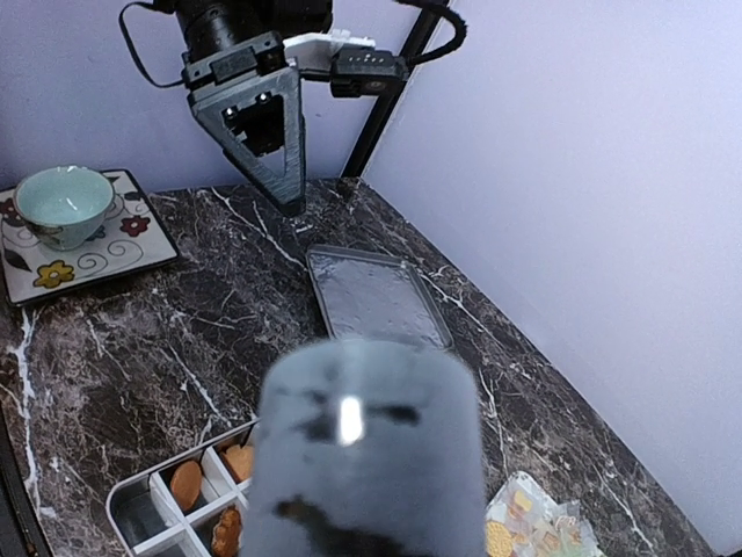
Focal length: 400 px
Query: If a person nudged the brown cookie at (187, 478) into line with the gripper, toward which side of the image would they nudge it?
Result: Right
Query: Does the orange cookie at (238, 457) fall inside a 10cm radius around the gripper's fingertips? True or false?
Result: False
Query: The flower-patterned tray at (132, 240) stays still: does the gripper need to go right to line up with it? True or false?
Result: False
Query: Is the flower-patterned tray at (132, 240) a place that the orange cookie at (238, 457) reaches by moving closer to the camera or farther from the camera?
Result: Farther
